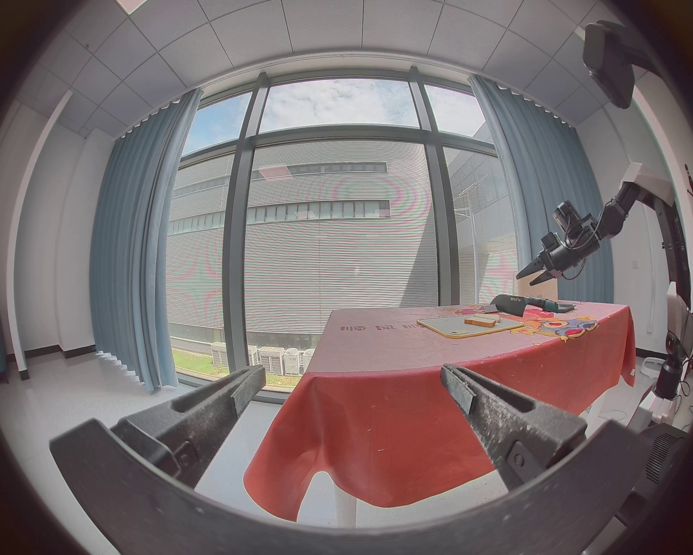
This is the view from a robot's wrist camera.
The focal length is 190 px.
how far away is pixel column 405, row 428 from the camera in this shot
Roughly is fine.
~0.2 m.

Estimate how far the table at column 405, row 376 lies from pixel column 249, row 289 in the physical scene. Roughly is fine.
~1.3 m.

Do you think pixel column 447, row 149 or the table at column 405, row 376 is closer to the camera?
The table at column 405, row 376.

Please report the distance between the lens and pixel column 340, row 197. Roughly is fine.
~1.3 m.

Depth of pixel column 191, row 211 from the viewer? Roughly is fine.
~1.2 m.

